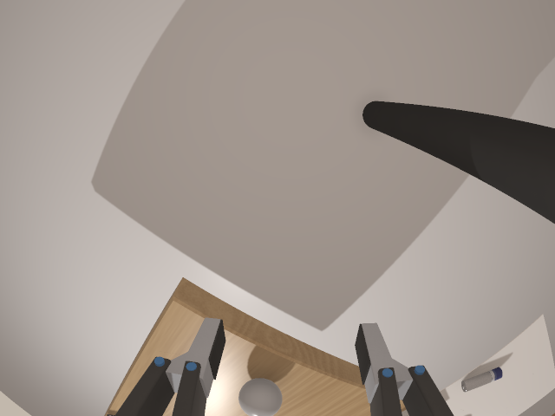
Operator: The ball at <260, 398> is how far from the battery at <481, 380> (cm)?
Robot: A straight line from the battery at <481, 380> to the ball at <260, 398> would be 23.8 cm long.
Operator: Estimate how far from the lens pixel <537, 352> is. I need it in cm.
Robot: Along the camera's viewing axis, pixel <537, 352> is 22.6 cm out.
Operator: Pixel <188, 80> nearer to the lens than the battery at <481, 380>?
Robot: No
